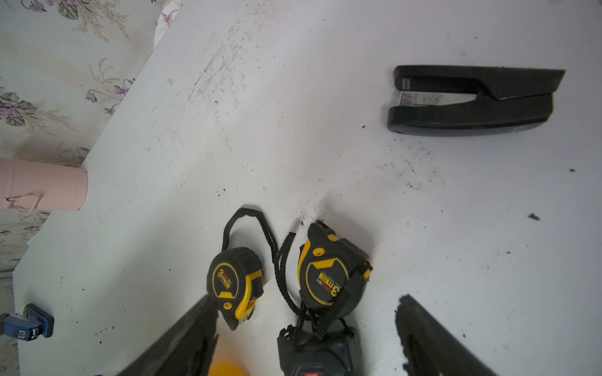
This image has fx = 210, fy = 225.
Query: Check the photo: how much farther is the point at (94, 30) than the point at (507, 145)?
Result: around 0.206 m
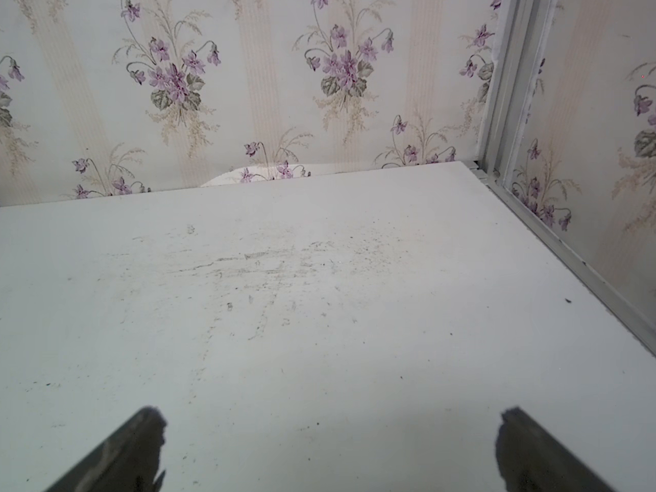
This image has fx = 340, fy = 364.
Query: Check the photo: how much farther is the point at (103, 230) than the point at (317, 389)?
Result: around 0.155 m
